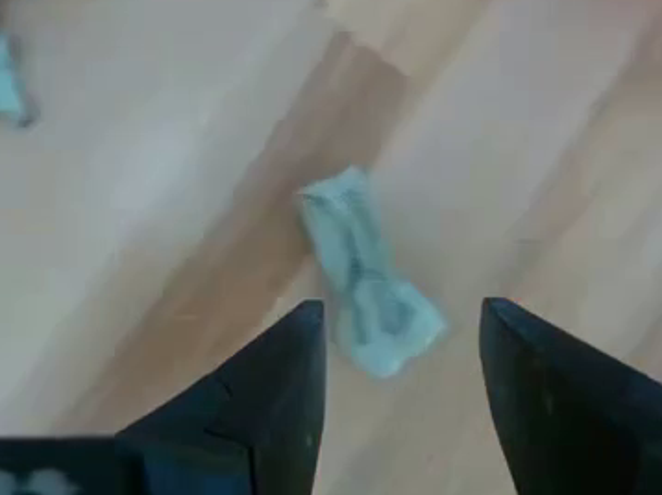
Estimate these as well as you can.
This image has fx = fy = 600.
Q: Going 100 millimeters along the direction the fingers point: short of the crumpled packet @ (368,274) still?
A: no
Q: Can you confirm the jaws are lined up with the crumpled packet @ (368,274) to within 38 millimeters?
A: yes
